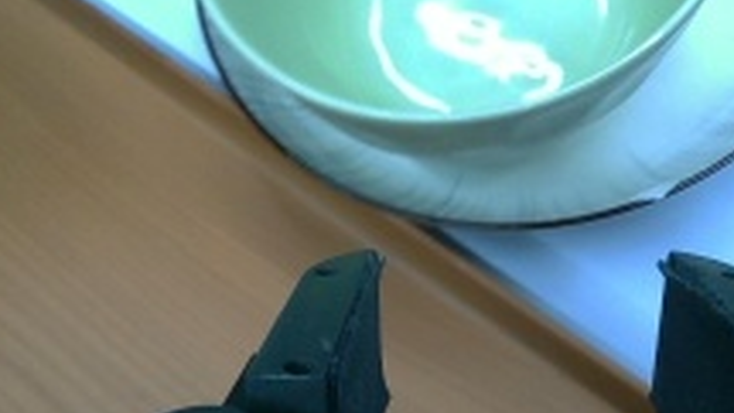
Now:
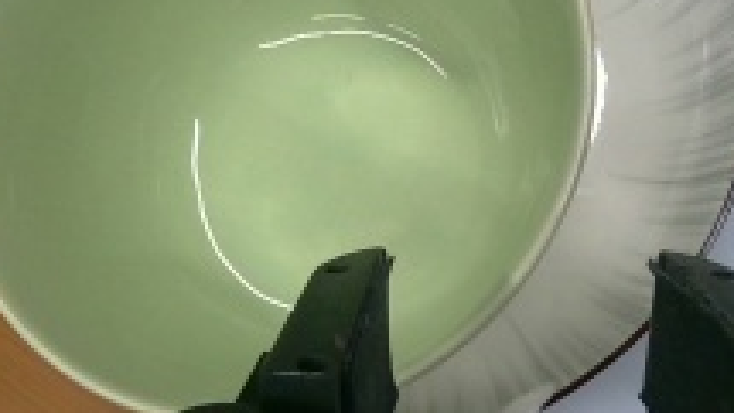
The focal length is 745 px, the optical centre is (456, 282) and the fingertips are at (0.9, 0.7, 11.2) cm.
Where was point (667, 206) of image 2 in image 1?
out of view
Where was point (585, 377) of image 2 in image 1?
[698, 177]
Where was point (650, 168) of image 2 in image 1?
out of view
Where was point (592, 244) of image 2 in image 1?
[699, 83]
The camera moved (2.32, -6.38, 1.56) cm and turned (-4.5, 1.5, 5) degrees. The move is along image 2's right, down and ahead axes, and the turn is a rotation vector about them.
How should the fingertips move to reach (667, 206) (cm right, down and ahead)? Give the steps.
In image 1: out of view, so can't triangulate
Depth by eye ≈ 17.5 cm
Right of the camera = (x − centre x) × depth ÷ focal length = (667 − 456) × 17.5 ÷ 745 = 5.0 cm
Down from the camera = (y − centre y) × depth ÷ focal length = (206 − 282) × 17.5 ÷ 745 = -1.8 cm
From the fingertips = (right, down, depth) − fingertips = (5.0, -1.8, 17.5) − (0.9, 0.7, 11.2) = (4.1, -2.5, 6.3) cm
If I closed now, would that point be between the fingertips? no
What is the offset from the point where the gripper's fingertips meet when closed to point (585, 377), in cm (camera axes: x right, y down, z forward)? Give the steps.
In image 1: (698, 177)
Lens distortion: small
Corrected for the turn = (698, 177) rotated by (4.5, -1.5, -5) degrees = (667, 98)
Parallax in y = 98 − 377 = -279 px
Pixels from centre = 98 − 282 = -184 px
Depth = (focal length × move down − pixels from centre × move ahead) ÷ parallax = (745 × (-6.38) − (-184) × 1.56) ÷ (-279) = (-4753.1 − (-287.04)) ÷ (-279) = -4466.06 ÷ (-279) = 16.0 cm
Right of the camera = (x − centre x) × depth ÷ focal length = (585 − 456) × 16.0 ÷ 745 = 2.8 cm
Down from the camera = (y − centre y) × depth ÷ focal length = (377 − 282) × 16.0 ÷ 745 = 2.0 cm
From the fingertips = (right, down, depth) − fingertips = (2.8, 2.0, 16.0) − (0.9, 0.7, 11.2) = (1.9, 1.3, 4.8) cm
If I closed now, would that point be between the fingertips? no
